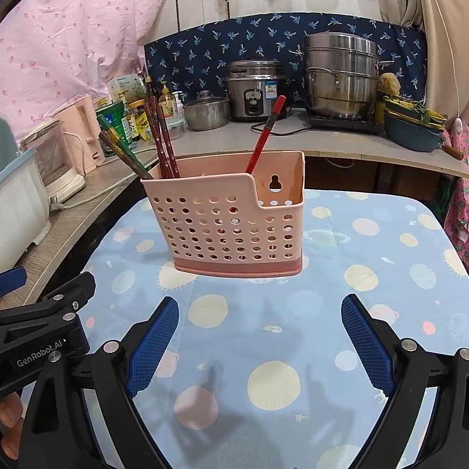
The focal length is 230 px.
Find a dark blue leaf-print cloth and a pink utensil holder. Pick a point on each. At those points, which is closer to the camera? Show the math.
Dark blue leaf-print cloth: pixel (191, 59), depth ≈ 84.9 cm
Pink utensil holder: pixel (225, 221), depth ≈ 24.9 cm
Depths: 24.9 < 84.9
Closer to the camera: pink utensil holder
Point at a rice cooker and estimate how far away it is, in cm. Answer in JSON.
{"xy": [256, 82], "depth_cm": 69.6}
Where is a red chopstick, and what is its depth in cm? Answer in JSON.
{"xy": [280, 100], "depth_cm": 20.4}
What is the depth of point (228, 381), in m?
0.198
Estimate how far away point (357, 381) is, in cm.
18.2
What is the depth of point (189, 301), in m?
0.277
